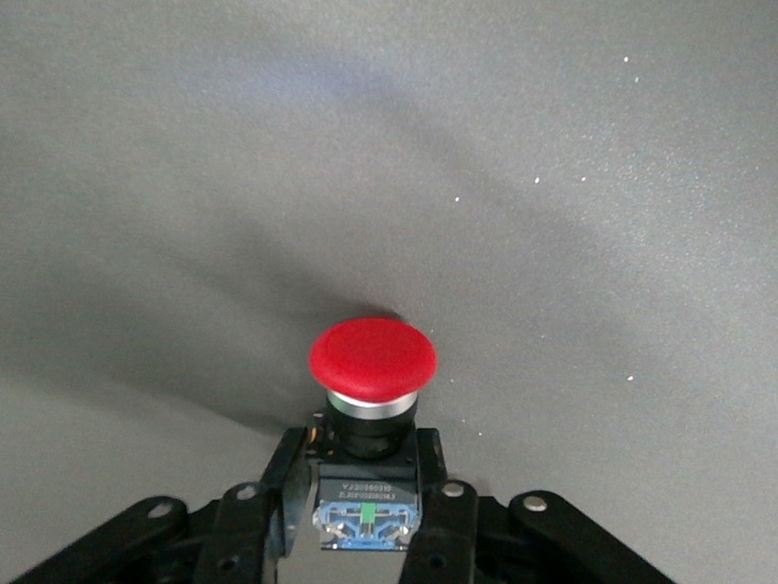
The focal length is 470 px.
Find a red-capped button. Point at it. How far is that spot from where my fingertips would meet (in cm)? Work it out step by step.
Where the fingertips would meet: pixel (363, 475), depth ≈ 16.4 cm
Red-capped button: pixel (368, 359), depth ≈ 13.8 cm
Forward = object depth − fingertip depth = 13.8 − 16.4 = -2.6 cm
Right of the fingertips ≈ 0.3 cm
Down from the fingertips ≈ -4.4 cm
Total distance = √(forward² + right² + down²) = √((-2.6)² + 0.3² + (-4.4)²) = 5.1 cm
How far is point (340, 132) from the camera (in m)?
0.138
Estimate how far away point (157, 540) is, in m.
0.102
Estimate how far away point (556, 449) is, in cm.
18.7
